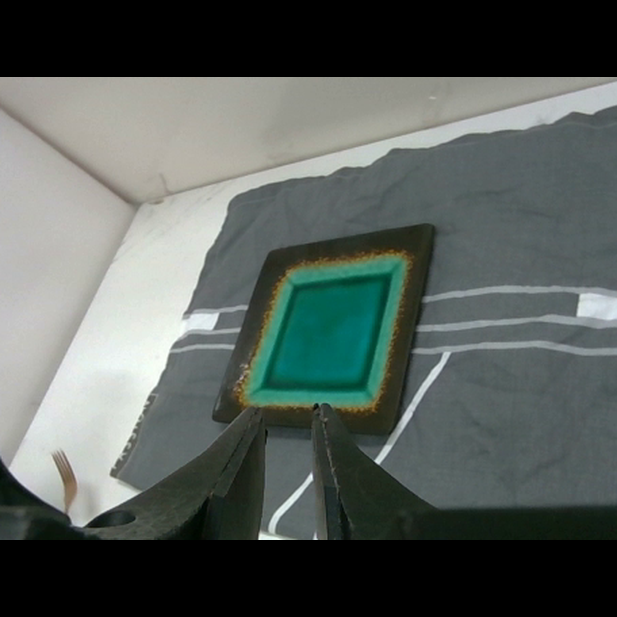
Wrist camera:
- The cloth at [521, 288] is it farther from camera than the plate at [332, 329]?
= No
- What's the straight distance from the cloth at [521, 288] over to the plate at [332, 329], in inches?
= 7.1
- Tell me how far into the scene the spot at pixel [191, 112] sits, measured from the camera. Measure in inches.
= 28.2
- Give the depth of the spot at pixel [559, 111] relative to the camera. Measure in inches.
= 19.9
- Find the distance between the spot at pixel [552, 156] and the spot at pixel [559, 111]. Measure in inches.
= 2.7
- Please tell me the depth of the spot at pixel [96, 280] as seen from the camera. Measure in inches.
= 36.0
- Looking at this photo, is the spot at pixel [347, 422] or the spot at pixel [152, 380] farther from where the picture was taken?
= spot at pixel [152, 380]
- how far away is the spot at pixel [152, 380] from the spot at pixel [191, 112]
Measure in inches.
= 13.9
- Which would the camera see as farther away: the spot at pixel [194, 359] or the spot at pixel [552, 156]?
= spot at pixel [194, 359]
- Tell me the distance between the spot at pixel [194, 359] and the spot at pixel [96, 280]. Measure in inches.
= 15.2
